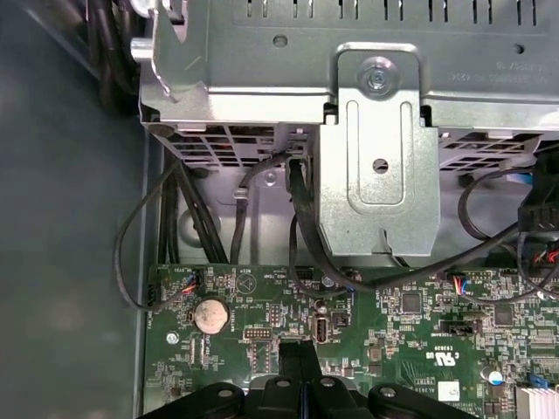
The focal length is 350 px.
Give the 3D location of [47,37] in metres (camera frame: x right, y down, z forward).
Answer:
(-0.081, -0.062, 0.121)

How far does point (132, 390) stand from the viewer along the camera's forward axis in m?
0.198

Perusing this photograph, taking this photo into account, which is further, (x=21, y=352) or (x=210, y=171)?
(x=210, y=171)

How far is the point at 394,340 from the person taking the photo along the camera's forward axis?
212mm

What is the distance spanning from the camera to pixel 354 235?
0.445 feet

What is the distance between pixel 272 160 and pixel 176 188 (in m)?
0.076

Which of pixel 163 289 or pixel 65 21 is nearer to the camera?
pixel 65 21

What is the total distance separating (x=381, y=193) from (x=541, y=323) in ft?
0.543

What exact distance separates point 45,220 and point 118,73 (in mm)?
62

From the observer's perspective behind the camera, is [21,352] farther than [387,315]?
No

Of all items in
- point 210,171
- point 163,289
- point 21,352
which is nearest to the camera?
point 21,352

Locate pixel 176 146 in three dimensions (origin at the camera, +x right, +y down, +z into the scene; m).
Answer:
(-0.052, -0.035, 0.179)

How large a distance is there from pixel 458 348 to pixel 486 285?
43mm

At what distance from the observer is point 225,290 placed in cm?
21.3

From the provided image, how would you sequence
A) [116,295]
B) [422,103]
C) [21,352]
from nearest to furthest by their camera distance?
[21,352] → [422,103] → [116,295]

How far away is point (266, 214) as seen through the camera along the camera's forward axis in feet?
0.761

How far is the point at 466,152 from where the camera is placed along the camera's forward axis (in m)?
0.182

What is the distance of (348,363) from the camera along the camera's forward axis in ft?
0.690

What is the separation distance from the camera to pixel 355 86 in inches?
5.52

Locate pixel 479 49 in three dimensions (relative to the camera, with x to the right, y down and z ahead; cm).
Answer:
(8.4, -6.8, 14.2)

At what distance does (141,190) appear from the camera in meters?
0.207

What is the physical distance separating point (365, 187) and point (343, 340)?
0.115 meters
